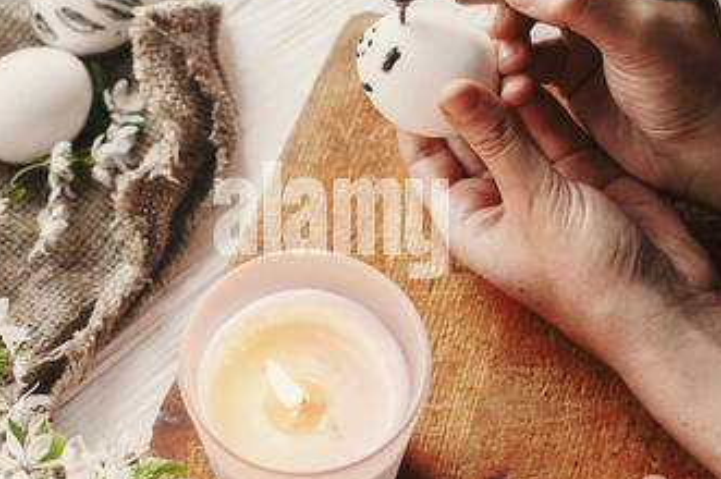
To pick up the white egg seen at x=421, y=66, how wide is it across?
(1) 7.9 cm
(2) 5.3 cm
(2)

